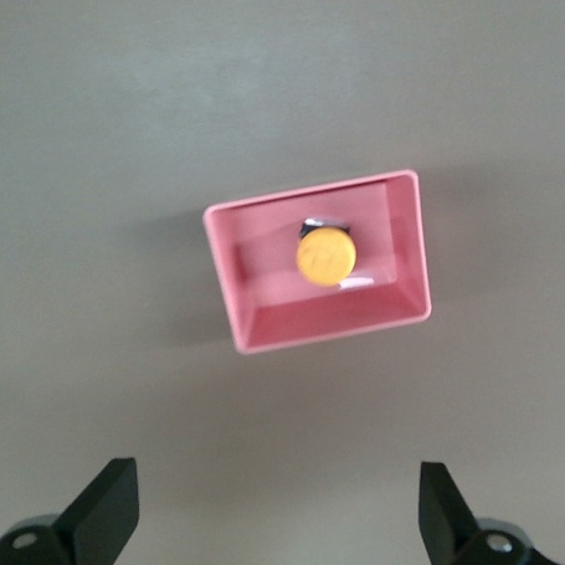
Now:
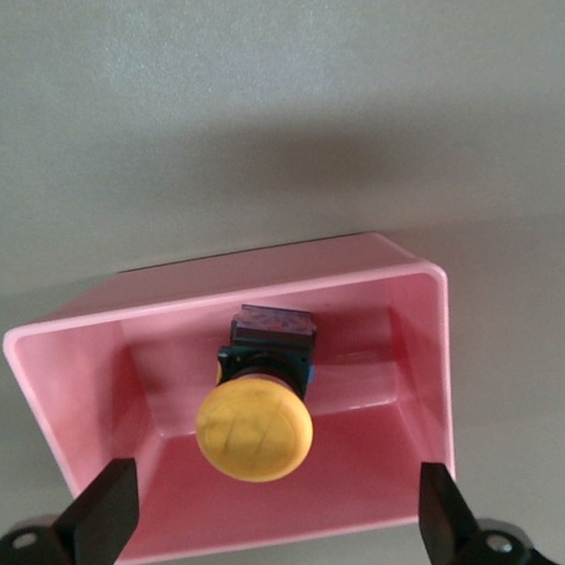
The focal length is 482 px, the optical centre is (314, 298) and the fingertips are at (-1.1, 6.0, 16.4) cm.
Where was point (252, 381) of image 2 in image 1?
[325, 228]
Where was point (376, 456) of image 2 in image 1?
[387, 301]
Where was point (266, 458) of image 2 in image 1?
[333, 268]
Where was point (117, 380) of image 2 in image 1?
[236, 264]
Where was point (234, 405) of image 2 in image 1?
[317, 239]
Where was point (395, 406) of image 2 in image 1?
[395, 283]
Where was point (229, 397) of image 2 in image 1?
[314, 236]
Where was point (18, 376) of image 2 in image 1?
[210, 236]
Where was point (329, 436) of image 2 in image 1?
[358, 296]
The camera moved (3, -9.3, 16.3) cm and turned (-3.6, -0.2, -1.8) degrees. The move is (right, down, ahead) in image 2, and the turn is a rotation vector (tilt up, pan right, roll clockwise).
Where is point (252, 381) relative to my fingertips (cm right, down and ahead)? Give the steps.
In image 1: (325, 228)
Lens distortion: small
Corrected for the turn = (325, 228) rotated by (3.6, 0.2, 1.8) degrees = (330, 197)
Disparity in y = 197 − 381 = -184 px
Pixels from centre = 197 − 298 = -101 px
Depth = (focal length × move down − pixels from centre × move ahead) ÷ disparity = (482 × (-9.3) − (-101) × 16.3) ÷ (-184) = (-4482.6 − (-1646.3)) ÷ (-184) = -2836.3 ÷ (-184) = 15.4 cm
Right of the camera = (x − centre x) × depth ÷ focal length = (252 − 314) × 15.4 ÷ 482 = -2.0 cm
Down from the camera = (y − centre y) × depth ÷ focal length = (381 − 298) × 15.4 ÷ 482 = 2.7 cm
Offset = (right, down, depth) − fingertips = (-2.0, 2.7, 15.4) − (-1.1, 6.0, 16.4) = (-0.9, -3.3, -1.0) cm
Between the fingers? no
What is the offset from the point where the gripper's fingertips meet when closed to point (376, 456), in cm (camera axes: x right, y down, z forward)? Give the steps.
In image 1: (387, 301)
Lens distortion: small
Corrected for the turn = (387, 301) rotated by (3.6, 0.2, 1.8) degrees = (389, 273)
Disparity in y = 273 − 456 = -183 px
Pixels from centre = 273 − 298 = -25 px
Depth = (focal length × move down − pixels from centre × move ahead) ÷ disparity = (482 × (-9.3) − (-25) × 16.3) ÷ (-183) = (-4482.6 − (-407.5)) ÷ (-183) = -4075.1 ÷ (-183) = 22.3 cm
Right of the camera = (x − centre x) × depth ÷ focal length = (376 − 314) × 22.3 ÷ 482 = 2.9 cm
Down from the camera = (y − centre y) × depth ÷ focal length = (456 − 298) × 22.3 ÷ 482 = 7.3 cm
Offset = (right, down, depth) − fingertips = (2.9, 7.3, 22.3) − (-1.1, 6.0, 16.4) = (4.0, 1.3, 5.9) cm
Between the fingers? no
